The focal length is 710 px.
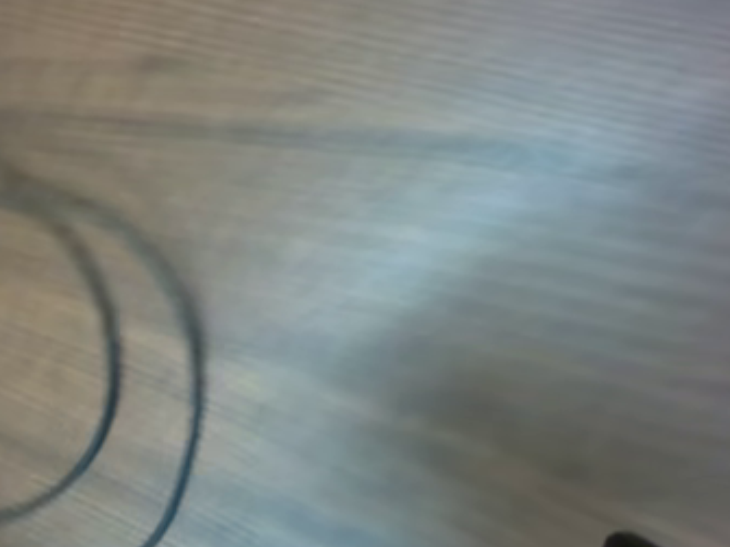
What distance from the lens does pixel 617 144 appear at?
0.938 feet

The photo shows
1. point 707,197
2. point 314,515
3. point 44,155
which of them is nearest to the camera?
point 707,197

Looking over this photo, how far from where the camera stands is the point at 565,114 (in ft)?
0.947

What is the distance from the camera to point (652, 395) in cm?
28.3

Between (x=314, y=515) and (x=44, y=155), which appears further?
(x=44, y=155)

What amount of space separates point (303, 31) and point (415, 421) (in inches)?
6.71

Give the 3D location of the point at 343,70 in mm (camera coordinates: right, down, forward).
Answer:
(-10, -85, 302)

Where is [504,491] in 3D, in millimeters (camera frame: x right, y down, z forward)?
(55, 87, 291)

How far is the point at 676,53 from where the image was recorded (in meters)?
0.283

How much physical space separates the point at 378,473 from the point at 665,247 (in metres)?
0.141

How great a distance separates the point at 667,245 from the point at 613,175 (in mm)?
33

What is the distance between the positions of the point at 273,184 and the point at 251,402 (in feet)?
0.315

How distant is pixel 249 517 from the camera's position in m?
0.307

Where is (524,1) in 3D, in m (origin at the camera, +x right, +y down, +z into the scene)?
(0.060, -0.105, 0.291)

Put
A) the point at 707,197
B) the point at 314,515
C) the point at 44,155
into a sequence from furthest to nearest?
the point at 44,155 > the point at 314,515 > the point at 707,197

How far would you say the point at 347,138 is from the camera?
301mm

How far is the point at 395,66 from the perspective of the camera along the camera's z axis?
29.9 cm

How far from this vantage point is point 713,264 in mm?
280

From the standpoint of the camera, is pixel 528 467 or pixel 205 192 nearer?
pixel 528 467

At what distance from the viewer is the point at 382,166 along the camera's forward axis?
0.982ft

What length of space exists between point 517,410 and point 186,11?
0.222m

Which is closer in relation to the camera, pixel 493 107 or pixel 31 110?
pixel 493 107

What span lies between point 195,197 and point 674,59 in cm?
19.5
